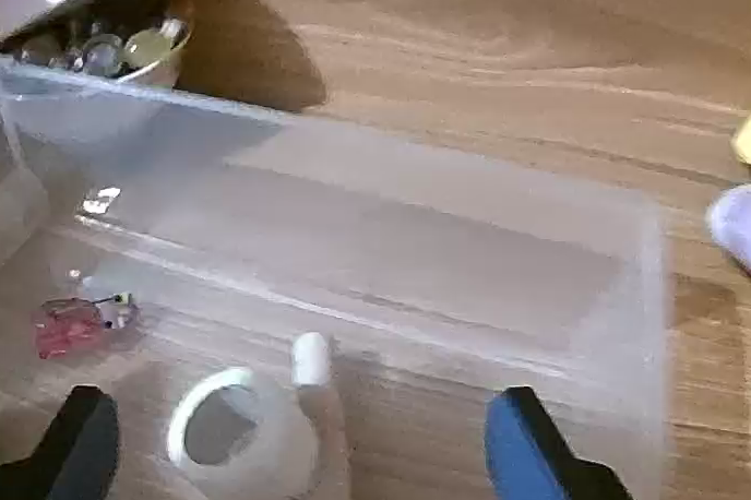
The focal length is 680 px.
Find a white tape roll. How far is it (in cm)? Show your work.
Position in the image: (264, 455)
Edge pixels: (198, 490), (293, 395)
Apparent size = sqrt((293 - 198)**2 + (490 - 395)**2) = 134 px
Actual size ~ 3.7 cm
Depth = focal length * actual size / apparent size = 680 * 3.7 / 134 = 18.8 cm
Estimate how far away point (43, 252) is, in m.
0.28
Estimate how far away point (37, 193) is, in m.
0.29
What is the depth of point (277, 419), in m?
0.18
